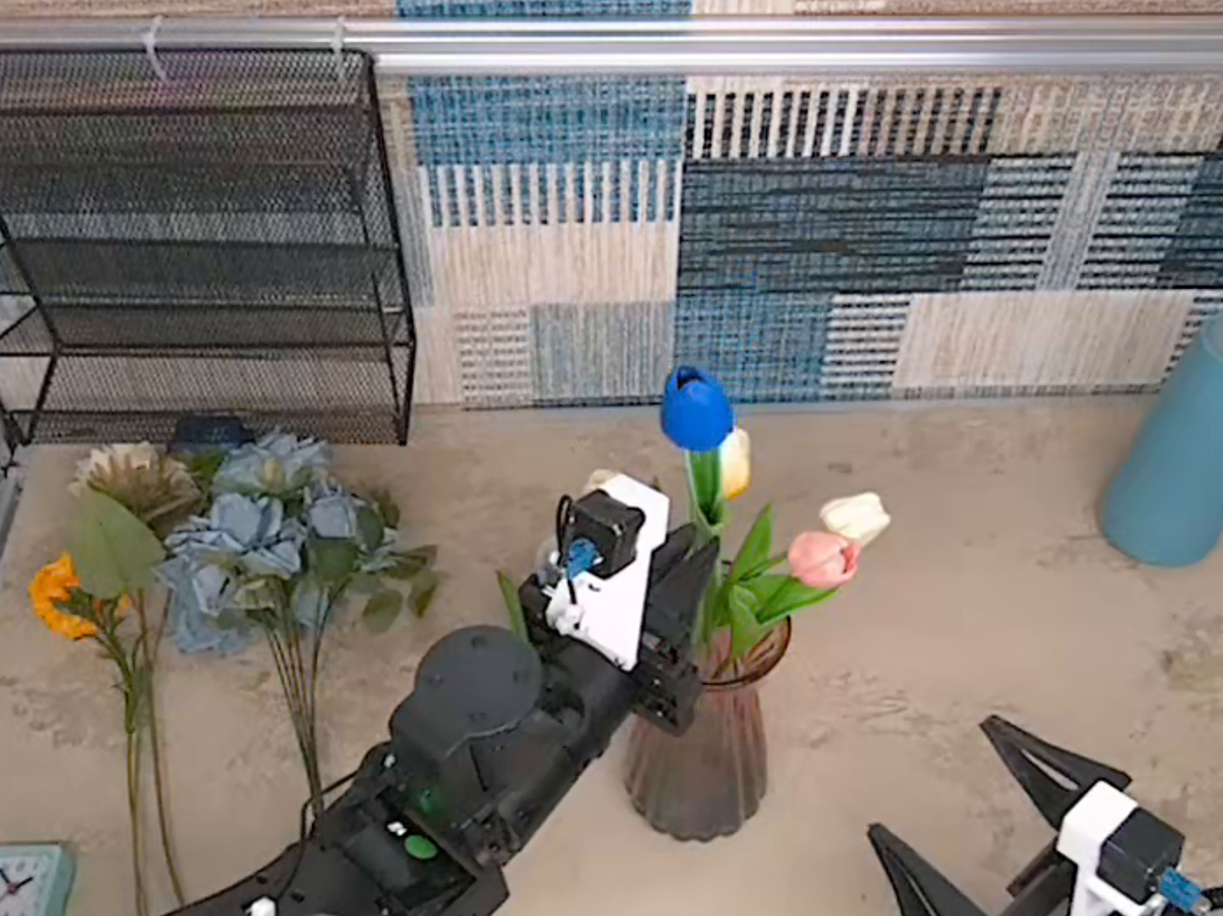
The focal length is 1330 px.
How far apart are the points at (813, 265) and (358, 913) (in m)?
0.788
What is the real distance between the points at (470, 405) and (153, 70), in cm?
42.7
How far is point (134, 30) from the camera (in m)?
0.950
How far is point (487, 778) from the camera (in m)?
0.599
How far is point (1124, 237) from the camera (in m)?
1.156
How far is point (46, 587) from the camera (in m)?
1.058
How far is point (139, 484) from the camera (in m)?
1.115
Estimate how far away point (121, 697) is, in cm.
100.6
